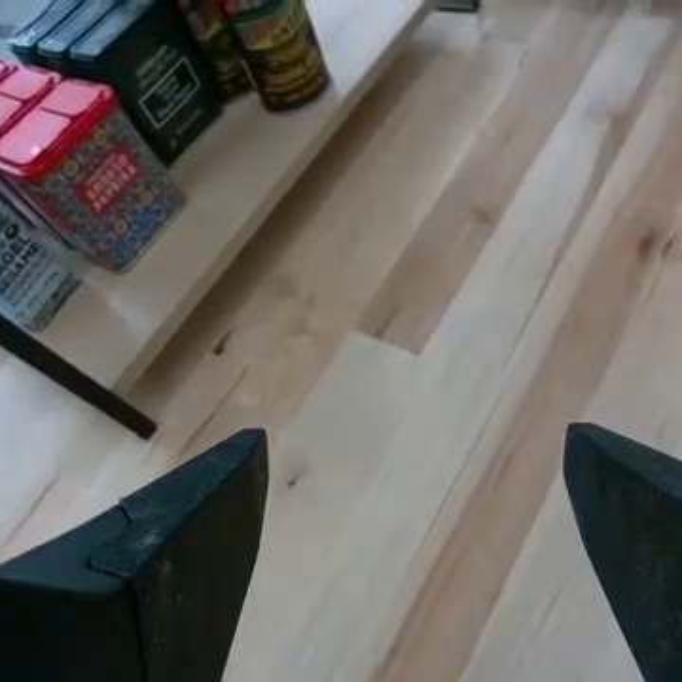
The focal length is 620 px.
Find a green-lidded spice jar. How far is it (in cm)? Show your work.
Pixel: (292, 38)
Edge pixels: (244, 61), (315, 32)
Apparent span = √((315 − 244)² + (61 − 32)²) = 77 px
Physical span ≈ 4.6 cm
Distance from the camera = focal length × physical span ÷ apparent span = 620 × 4.6 ÷ 77 = 37.0 cm
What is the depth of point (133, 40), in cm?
34.5
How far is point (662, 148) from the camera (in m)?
0.35
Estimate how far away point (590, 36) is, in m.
0.42
